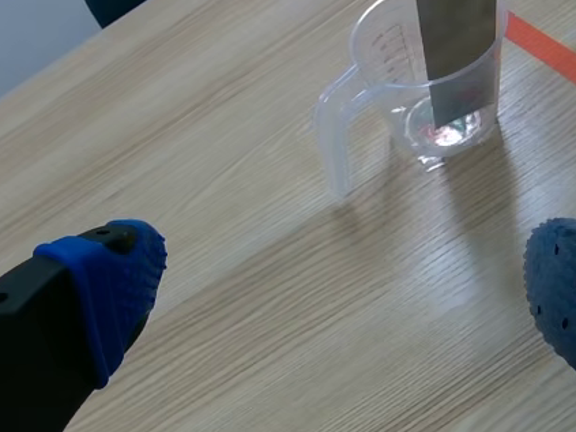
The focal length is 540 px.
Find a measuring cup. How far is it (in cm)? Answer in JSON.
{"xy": [402, 87], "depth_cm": 30.1}
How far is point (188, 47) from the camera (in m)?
0.539
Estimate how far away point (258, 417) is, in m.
0.323
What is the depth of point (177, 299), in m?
0.387
